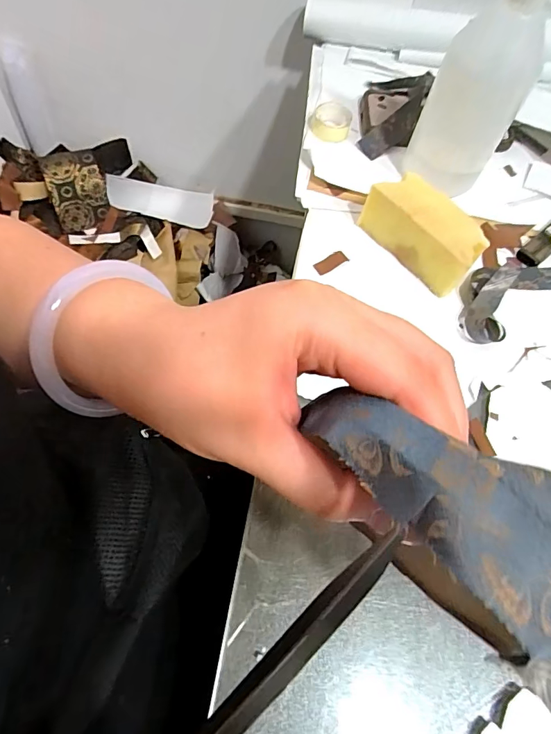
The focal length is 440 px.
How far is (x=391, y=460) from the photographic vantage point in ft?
0.414

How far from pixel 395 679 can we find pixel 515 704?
2.81 inches

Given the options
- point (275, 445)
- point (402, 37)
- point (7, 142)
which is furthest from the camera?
point (7, 142)

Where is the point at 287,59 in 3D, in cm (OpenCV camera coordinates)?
(1.6, -41.5, 59.0)

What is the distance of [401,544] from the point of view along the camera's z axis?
0.114 m

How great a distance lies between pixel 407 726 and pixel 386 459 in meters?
0.236

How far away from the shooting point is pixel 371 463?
13.1 cm

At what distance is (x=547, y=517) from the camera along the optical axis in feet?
0.354

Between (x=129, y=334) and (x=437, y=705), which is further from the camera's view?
(x=437, y=705)

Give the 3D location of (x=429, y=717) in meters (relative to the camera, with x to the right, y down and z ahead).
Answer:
(0.093, 0.211, 0.264)

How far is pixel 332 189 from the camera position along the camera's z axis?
1.421 feet

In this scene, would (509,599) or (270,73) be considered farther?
(270,73)

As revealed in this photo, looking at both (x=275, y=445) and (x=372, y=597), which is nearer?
(x=275, y=445)

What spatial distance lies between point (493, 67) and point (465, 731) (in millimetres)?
464

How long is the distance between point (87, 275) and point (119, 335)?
0.061m

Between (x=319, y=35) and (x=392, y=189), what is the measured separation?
300 millimetres

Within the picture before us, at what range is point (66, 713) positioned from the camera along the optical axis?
0.256 metres

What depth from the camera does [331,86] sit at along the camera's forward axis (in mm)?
511

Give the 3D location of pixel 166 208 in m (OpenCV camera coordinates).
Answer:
(-0.210, -0.305, 0.842)

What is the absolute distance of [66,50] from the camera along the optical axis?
23.61 inches

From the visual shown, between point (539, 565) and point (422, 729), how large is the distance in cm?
23.3

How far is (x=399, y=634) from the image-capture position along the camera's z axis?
0.924ft

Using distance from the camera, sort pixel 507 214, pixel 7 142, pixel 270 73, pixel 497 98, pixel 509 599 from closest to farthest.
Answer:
pixel 509 599
pixel 497 98
pixel 507 214
pixel 270 73
pixel 7 142
